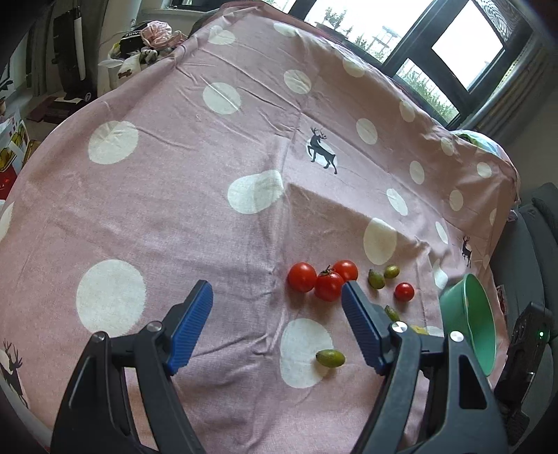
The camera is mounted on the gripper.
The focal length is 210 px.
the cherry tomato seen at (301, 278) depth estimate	19.1 centimeters
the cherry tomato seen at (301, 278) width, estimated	2.7 centimeters
